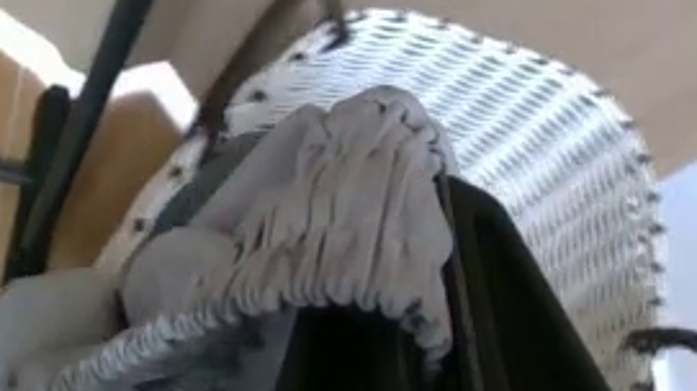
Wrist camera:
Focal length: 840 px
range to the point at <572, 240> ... 66.8 centimeters
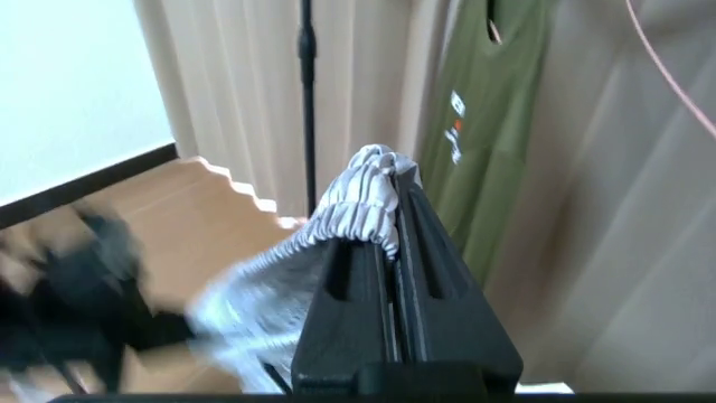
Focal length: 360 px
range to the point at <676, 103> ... 51.6 centimeters
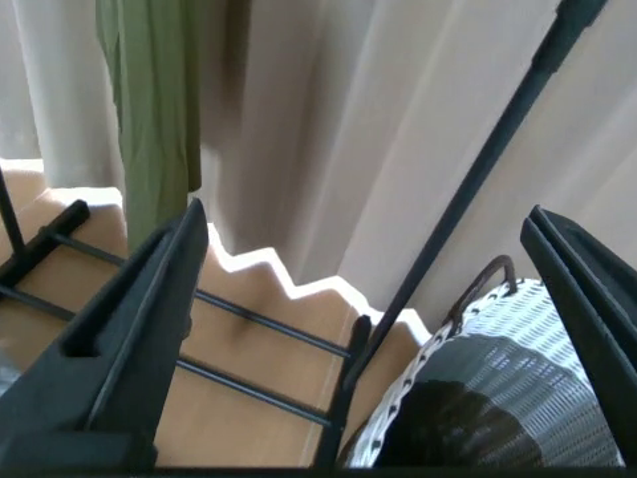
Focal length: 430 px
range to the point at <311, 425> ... 81.7 centimeters
